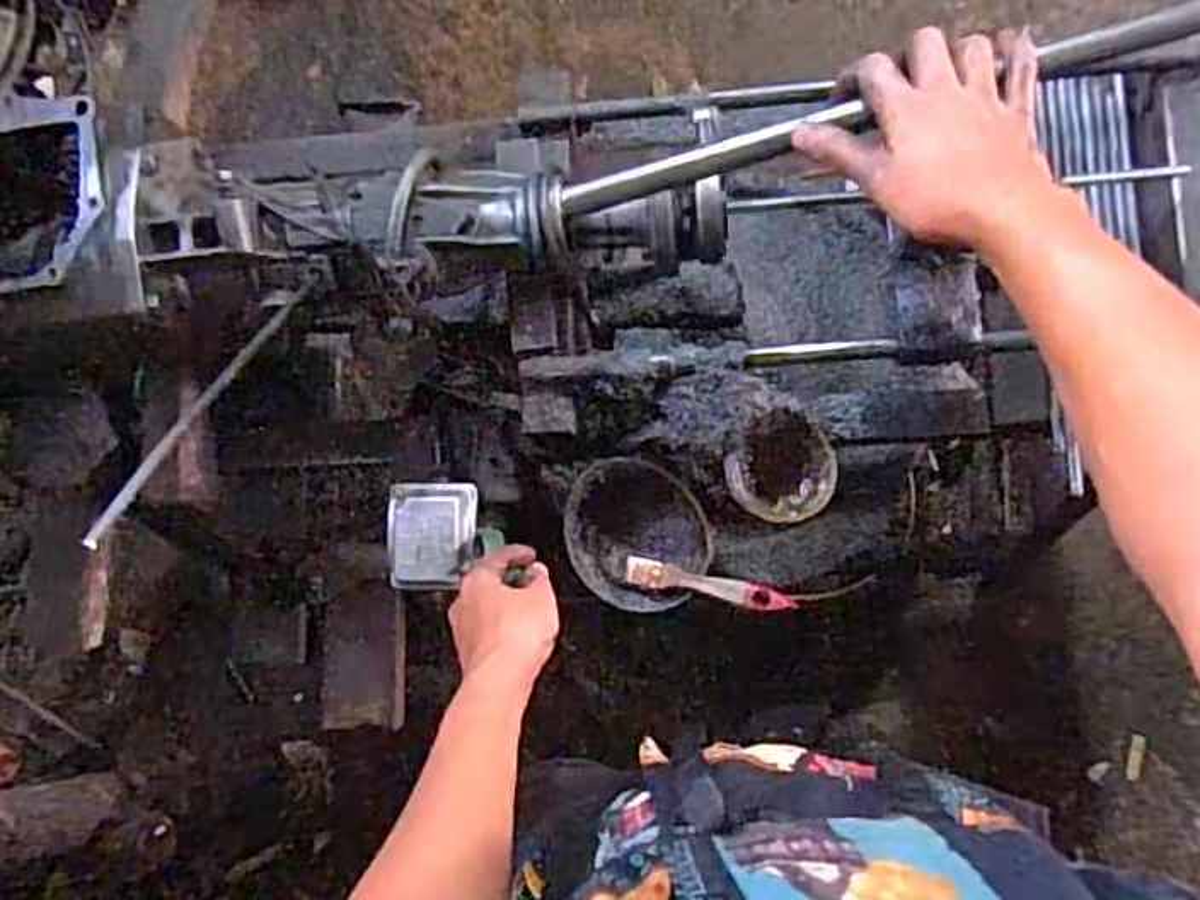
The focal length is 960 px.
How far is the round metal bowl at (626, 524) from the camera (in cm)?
79.1
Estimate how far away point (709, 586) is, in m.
0.758
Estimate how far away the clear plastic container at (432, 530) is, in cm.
78.9
